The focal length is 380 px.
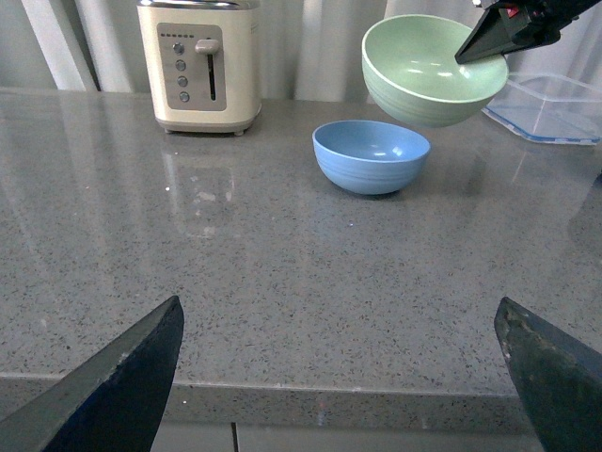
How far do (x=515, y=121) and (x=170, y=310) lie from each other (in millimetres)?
753

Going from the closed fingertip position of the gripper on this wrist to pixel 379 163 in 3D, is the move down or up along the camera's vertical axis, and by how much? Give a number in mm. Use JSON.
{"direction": "up", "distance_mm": 89}

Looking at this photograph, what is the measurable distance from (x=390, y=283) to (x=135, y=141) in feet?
1.442

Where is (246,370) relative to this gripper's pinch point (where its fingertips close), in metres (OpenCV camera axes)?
(-0.042, 0.063, 0.127)

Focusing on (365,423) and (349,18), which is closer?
(365,423)

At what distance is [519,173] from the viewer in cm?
51.4

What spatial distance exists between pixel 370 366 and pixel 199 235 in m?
0.197

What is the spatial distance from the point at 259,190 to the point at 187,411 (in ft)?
0.840

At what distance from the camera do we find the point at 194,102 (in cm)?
53.2

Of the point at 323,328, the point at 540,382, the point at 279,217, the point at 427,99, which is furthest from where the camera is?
the point at 279,217

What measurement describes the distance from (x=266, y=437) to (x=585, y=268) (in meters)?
0.308

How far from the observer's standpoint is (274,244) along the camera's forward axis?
0.343m

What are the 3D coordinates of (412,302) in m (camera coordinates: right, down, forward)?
(0.085, 0.054, 0.285)

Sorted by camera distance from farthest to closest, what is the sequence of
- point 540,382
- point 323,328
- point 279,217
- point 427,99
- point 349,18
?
point 349,18 > point 279,217 > point 427,99 > point 323,328 > point 540,382

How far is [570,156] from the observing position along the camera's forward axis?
0.583 m

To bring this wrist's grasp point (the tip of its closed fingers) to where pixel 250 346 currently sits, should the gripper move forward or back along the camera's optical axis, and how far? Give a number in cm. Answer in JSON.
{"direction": "forward", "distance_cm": 14.3}

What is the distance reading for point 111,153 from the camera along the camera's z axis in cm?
51.2

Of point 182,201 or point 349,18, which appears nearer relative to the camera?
point 182,201

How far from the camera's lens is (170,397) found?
0.225m

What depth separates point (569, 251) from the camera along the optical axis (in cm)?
35.5

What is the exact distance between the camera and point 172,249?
1.088ft

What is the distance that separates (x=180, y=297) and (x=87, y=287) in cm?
7.3

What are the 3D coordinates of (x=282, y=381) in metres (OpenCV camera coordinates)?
(-0.011, 0.090, 0.224)

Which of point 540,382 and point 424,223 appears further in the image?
point 424,223

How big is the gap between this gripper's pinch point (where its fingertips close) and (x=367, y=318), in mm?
176

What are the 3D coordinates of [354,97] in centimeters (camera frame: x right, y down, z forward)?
(11.3, -28.4, 79.3)

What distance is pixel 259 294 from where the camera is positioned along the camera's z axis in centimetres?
28.5
